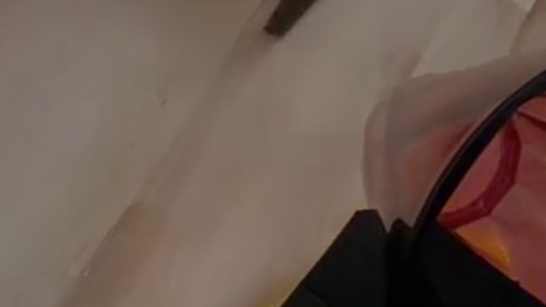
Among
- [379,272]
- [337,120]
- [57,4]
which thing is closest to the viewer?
[379,272]

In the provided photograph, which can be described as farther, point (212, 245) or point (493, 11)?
point (493, 11)

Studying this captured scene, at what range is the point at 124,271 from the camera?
0.999ft

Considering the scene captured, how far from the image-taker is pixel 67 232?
0.980 feet

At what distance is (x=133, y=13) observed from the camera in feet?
1.007

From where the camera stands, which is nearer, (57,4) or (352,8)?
(57,4)

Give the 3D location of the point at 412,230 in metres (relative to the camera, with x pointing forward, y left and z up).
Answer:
(0.089, -0.021, -0.012)

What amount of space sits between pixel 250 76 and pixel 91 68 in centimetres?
7.9

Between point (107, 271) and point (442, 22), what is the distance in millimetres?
230

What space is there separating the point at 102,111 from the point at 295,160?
0.101 m

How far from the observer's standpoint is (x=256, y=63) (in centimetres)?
32.0

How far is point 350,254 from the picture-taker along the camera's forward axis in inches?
3.33

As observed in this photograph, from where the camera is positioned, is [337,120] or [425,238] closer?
[425,238]

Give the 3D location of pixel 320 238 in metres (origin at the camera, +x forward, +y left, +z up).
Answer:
(0.328, -0.027, -0.046)

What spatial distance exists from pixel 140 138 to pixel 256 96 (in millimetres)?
63

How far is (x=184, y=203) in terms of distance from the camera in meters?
0.312

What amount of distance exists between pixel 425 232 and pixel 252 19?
248 mm

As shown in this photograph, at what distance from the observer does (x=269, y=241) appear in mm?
321

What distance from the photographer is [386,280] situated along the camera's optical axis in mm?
81

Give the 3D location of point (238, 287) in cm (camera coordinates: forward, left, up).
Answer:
(31.7, 1.7, -7.0)

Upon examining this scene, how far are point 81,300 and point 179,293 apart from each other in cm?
4.6

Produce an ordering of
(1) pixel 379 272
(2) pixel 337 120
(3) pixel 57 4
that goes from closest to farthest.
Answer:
(1) pixel 379 272
(3) pixel 57 4
(2) pixel 337 120

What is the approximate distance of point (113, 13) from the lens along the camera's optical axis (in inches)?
12.00
